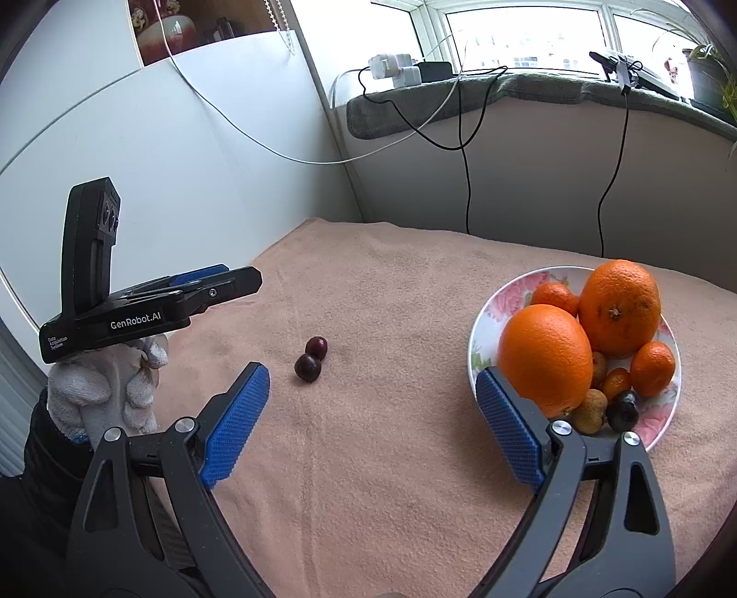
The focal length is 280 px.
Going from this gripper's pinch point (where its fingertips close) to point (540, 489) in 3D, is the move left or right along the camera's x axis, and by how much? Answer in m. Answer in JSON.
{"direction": "right", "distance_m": 0.042}

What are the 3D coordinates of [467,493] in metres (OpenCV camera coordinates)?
(0.060, 0.126, 0.135)

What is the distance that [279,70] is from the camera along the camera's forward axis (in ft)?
1.232

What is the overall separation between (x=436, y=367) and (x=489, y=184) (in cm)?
32.4

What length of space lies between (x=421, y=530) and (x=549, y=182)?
440mm

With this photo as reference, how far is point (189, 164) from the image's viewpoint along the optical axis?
315 millimetres

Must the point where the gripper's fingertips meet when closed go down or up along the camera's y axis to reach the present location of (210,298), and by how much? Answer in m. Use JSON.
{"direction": "up", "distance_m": 0.032}

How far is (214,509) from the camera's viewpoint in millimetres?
42

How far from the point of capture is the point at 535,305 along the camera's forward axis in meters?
0.161

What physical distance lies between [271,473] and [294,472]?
21mm

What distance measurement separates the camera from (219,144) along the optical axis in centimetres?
34.3

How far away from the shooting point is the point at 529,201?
375 mm

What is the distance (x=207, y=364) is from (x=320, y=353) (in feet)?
0.523

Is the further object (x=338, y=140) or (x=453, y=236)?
(x=338, y=140)

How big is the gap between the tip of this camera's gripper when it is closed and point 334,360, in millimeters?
136

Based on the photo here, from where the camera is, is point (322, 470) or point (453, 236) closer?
point (322, 470)

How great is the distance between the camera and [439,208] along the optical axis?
0.492 m

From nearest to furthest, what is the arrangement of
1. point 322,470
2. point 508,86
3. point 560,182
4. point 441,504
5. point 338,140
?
point 441,504 → point 322,470 → point 508,86 → point 560,182 → point 338,140

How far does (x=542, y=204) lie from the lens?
0.364m

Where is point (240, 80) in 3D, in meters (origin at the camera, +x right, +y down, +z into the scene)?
(-0.211, -0.341, 0.328)

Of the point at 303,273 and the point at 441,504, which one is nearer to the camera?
the point at 441,504

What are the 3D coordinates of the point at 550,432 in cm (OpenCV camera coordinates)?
(5.5, 4.3, 6.5)

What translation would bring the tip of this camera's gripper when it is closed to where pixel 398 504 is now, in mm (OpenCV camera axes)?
(17, 99, 13)

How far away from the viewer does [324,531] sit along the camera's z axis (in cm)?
13.5

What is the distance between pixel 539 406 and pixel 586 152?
357 millimetres

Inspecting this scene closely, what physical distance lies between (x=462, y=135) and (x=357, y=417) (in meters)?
0.410

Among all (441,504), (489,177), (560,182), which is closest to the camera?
(441,504)
